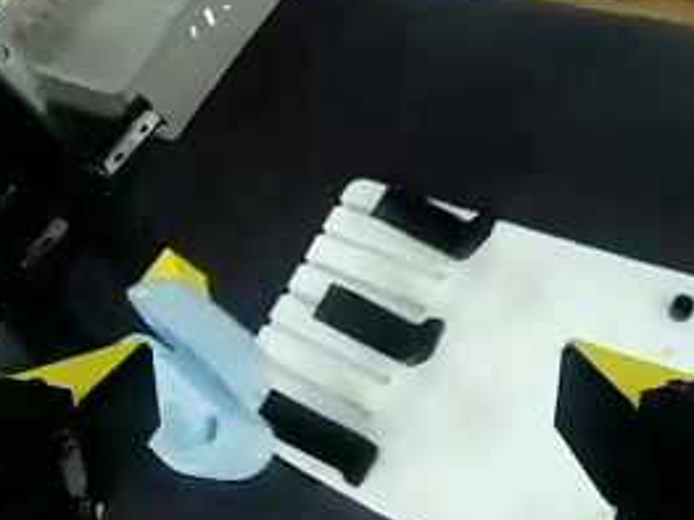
**Range to the surface at [682, 428]? Give it in m.**
0.065m

**What's the length of the vector from the surface at [682, 428] to the surface at [315, 518]? Give it in m.**
0.227m

**How far is the surface at [674, 112] from where the picture was taken? Give it in m.**
0.279m

**Who is nearer to the camera, the surface at [310, 212] or the surface at [547, 391]?**
the surface at [547, 391]

**What's the depth to the surface at [658, 238]? Give it in m.**
0.256m

**What distance is the surface at [492, 262] from the camera at? Give it in m.**
0.279m

**What's the distance to the surface at [315, 518] from the camera position? Give it in m.**
0.257m

**Measure the straight-line distance from the surface at [492, 262] to the surface at [310, 212]. Give it in m.**
0.116m

